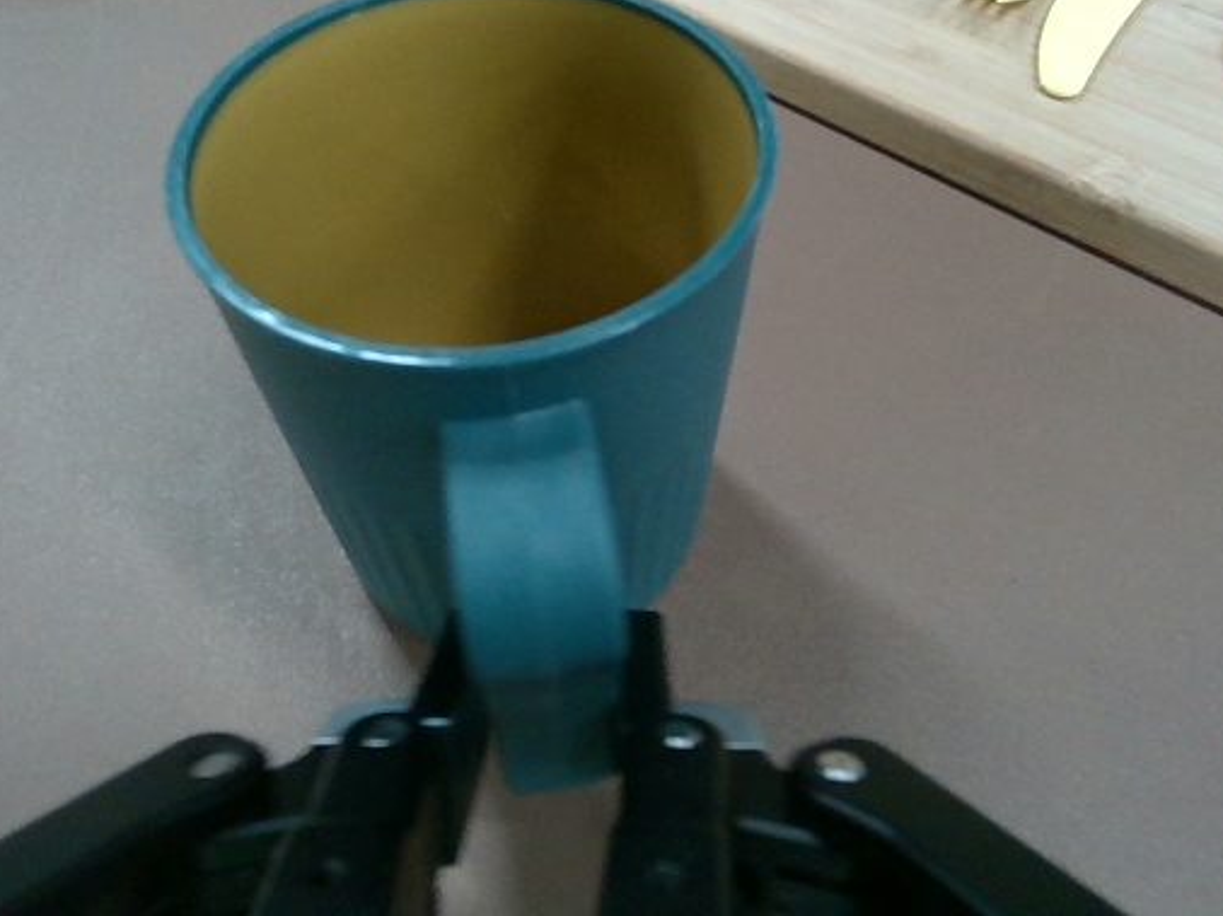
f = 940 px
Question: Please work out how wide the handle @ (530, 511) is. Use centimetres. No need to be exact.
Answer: 2 cm.

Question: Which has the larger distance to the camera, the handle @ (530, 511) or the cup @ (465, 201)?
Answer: The cup.

